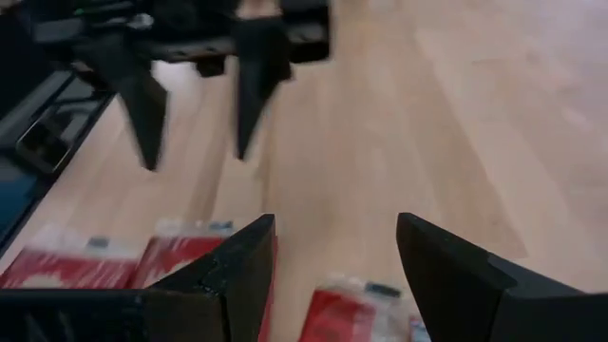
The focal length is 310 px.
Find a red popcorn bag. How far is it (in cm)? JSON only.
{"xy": [64, 260], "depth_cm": 23.6}
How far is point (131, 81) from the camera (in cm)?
17.9
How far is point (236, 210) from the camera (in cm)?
25.7
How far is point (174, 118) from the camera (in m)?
0.353
